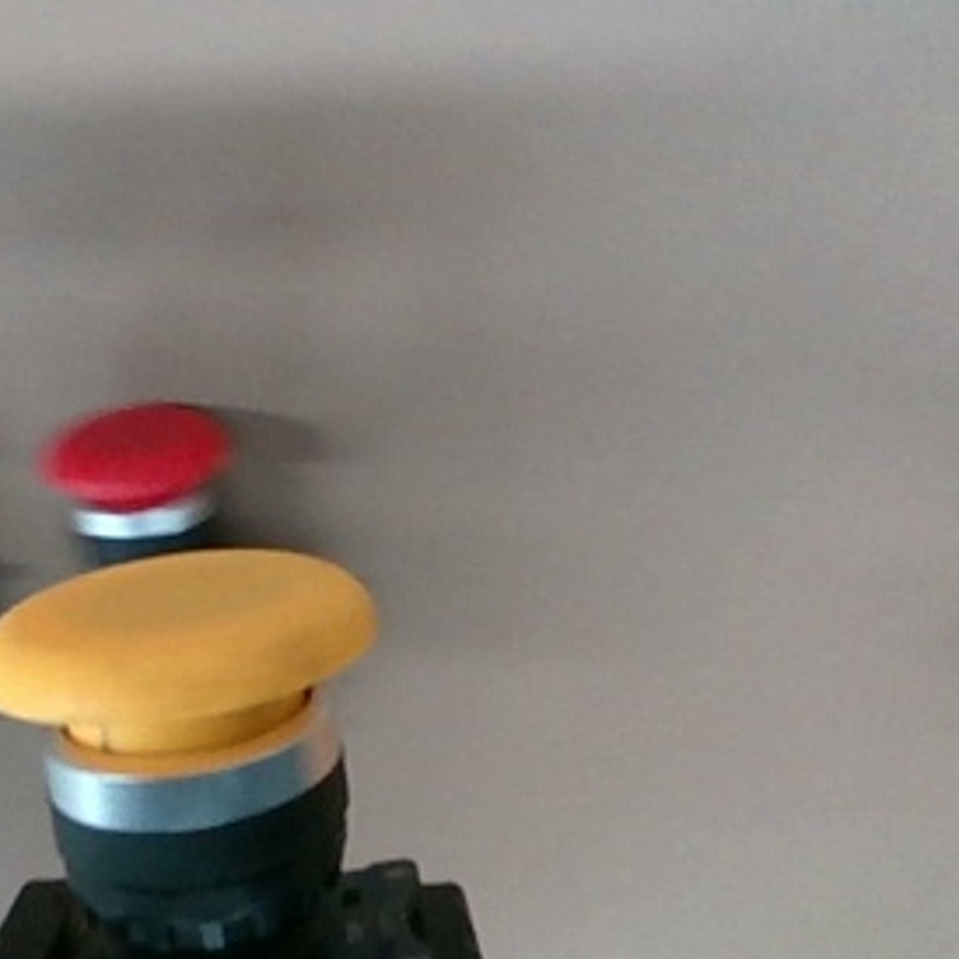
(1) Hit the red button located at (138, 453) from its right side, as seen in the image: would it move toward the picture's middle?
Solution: no
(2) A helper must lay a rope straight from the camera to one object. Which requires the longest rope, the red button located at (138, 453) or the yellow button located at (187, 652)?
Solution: the red button
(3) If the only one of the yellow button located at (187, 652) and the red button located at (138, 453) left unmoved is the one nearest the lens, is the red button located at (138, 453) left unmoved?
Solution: no
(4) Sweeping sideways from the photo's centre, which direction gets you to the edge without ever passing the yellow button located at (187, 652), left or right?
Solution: right
